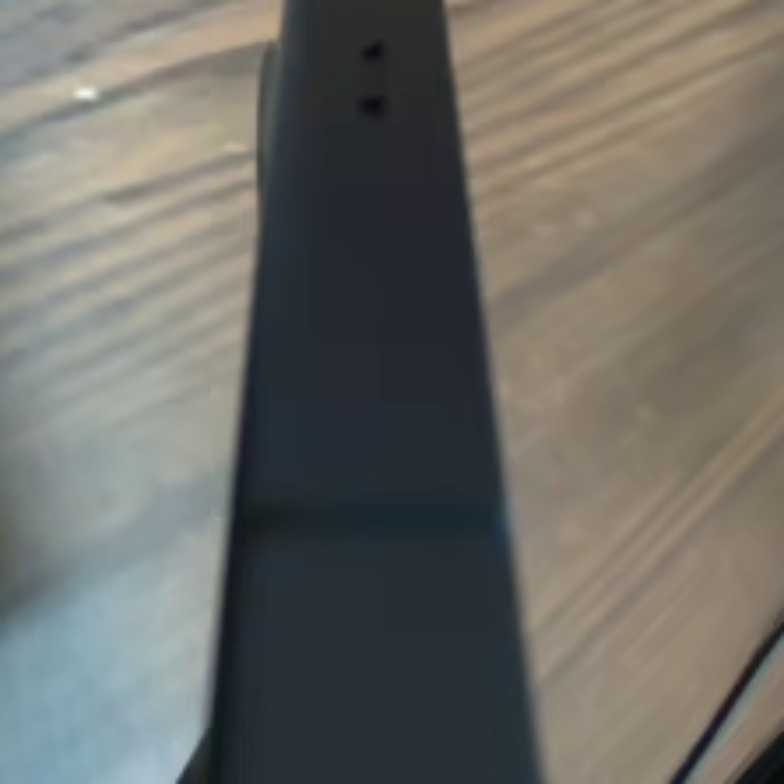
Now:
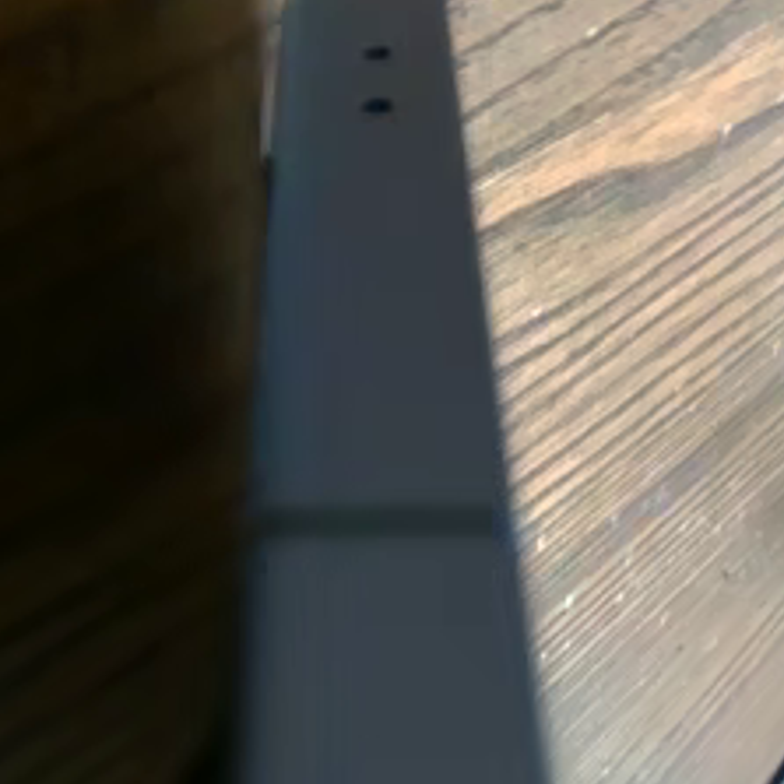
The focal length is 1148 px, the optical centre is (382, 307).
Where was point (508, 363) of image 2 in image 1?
[219, 189]
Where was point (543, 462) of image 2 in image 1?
hidden
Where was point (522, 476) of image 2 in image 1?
hidden
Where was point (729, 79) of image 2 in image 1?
out of view
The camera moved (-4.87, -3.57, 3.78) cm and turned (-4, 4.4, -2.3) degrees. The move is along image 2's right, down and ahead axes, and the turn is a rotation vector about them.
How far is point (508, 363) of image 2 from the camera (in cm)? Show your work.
Match in image 1: (219, 189)
Lens distortion: small
Without the rotation = (219, 189) rotated by (4, -4.4, 2.3) degrees = (132, 97)
Disparity in x = 132 - 508 = -376 px
Pixels from centre = 132 - 382 = -250 px
Depth = (focal length * move right - pixels from centre * move ahead) / disparity = (1148 * (-4.87) - (-250) * 3.78) / (-376) = (-5590.76 - (-945)) / (-376) = -4645.76 / (-376) = 12.4 cm
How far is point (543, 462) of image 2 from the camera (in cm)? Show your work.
Match in image 1: hidden, so can't triangulate
Depth by eye ~ 14.2 cm
